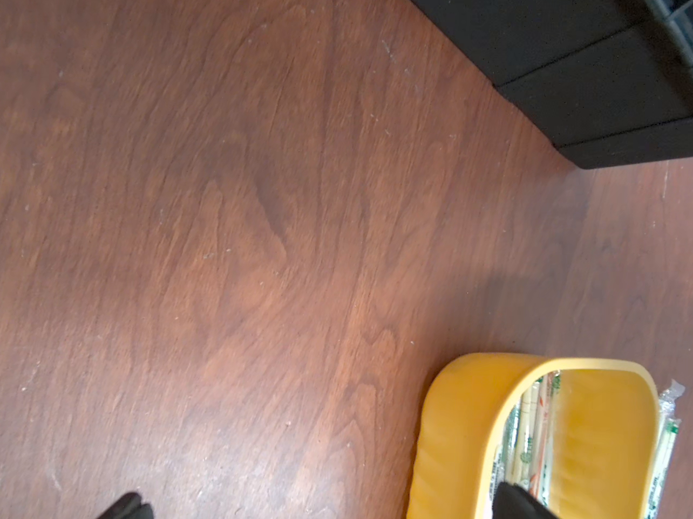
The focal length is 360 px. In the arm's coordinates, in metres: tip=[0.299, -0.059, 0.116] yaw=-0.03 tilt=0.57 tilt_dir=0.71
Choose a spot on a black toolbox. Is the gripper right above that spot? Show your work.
Black toolbox: pixel (652, 61)
Spot straight below the gripper: (241, 376)
Error right in the picture ≈ 0.178 m
Error up in the picture ≈ 0.142 m
Picture right, in the arm's axes = (cos(yaw), sin(yaw)) = (cos(-0.03), sin(-0.03)) = (1.000, -0.030)
Picture up, in the arm's axes = (-sin(yaw), cos(yaw)) = (0.030, 1.000)
Move = error right × picture right + error up × picture up = 0.178 × (1.000, -0.030) + 0.142 × (0.030, 1.000) = (0.182, 0.137) m
Target = tip + move = (0.299, -0.059) + (0.182, 0.137) = (0.481, 0.078) m
Distance to move = √(0.182² + 0.137²) = 0.228 m
Lined up (within 0.02 m)? 0.228 ≥ 0.02, so no
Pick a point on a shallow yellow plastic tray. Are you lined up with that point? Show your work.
Shallow yellow plastic tray: pixel (605, 407)
Spot straight below the gripper: (241, 376)
Error right in the picture ≈ 0.254 m
Error up in the picture ≈ -0.046 m
Picture right, in the arm's axes = (cos(yaw), sin(yaw)) = (cos(-0.03), sin(-0.03)) = (1.000, -0.030)
Picture up, in the arm's axes = (-sin(yaw), cos(yaw)) = (0.030, 1.000)
Move = error right × picture right + error up × picture up = 0.254 × (1.000, -0.030) + (-0.046) × (0.030, 1.000) = (0.253, -0.054) m
Target = tip + move = (0.299, -0.059) + (0.253, -0.054) = (0.552, -0.113) m
Distance to move = √(0.253² + (-0.054)²) = 0.259 m
Lined up (within 0.02 m)? 0.259 ≥ 0.02, so no
